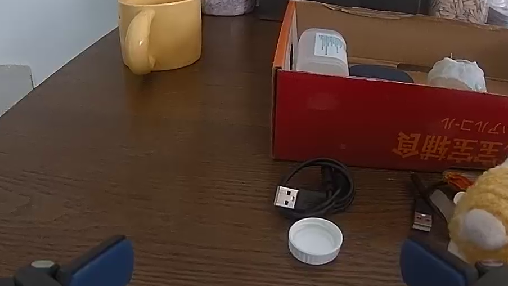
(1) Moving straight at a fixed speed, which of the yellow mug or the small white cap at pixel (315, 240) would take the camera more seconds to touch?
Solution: The yellow mug.
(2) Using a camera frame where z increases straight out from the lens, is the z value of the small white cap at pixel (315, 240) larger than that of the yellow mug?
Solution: No.
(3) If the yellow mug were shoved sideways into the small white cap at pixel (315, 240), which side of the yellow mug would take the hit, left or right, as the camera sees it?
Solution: Right.
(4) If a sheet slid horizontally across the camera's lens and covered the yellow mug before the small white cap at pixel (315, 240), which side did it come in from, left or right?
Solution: Left.
